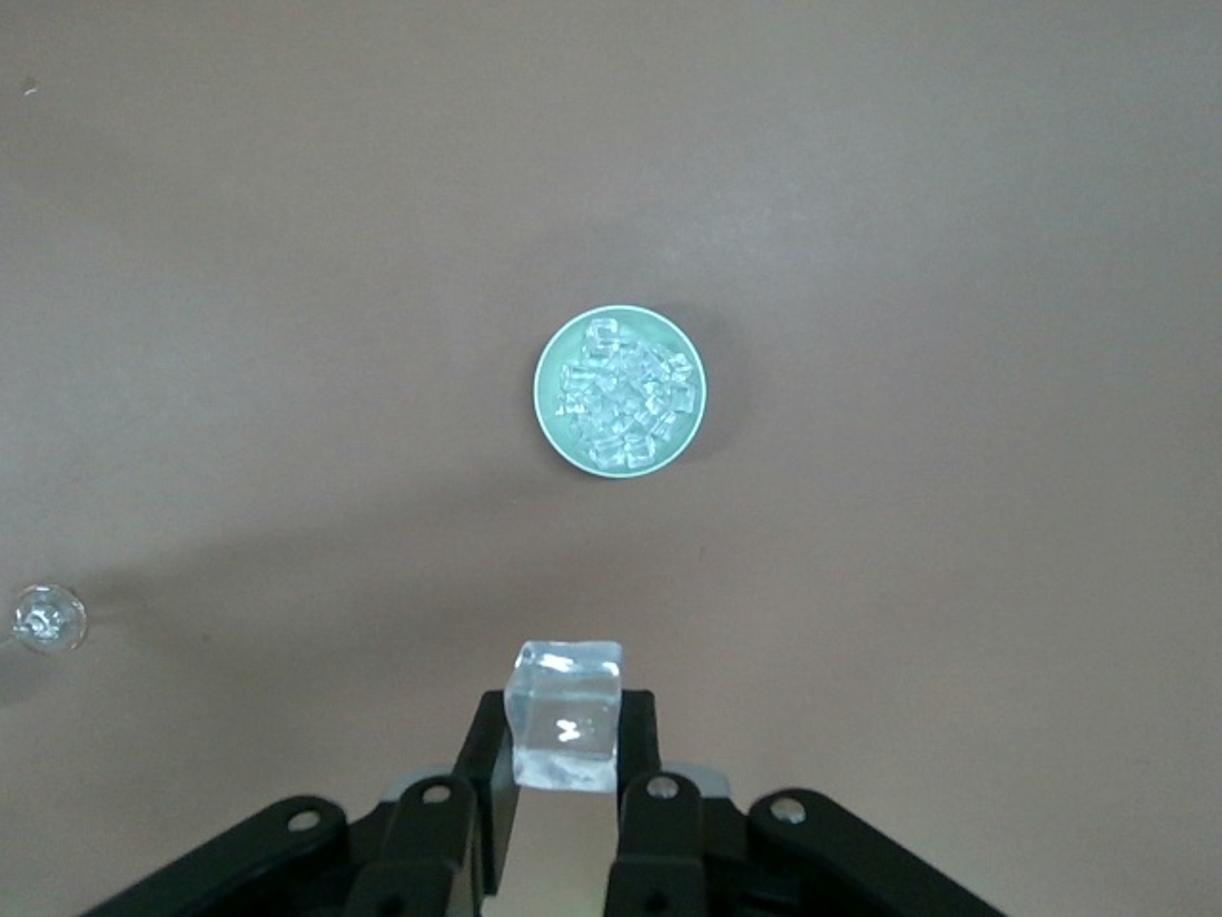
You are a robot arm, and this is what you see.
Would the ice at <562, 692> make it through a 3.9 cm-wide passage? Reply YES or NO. YES
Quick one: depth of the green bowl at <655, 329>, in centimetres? 58.0 cm from the camera.
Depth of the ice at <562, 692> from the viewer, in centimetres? Somewhere near 14.9 cm.
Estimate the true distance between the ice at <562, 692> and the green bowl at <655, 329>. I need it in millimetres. Roughly 459 mm in a straight line.
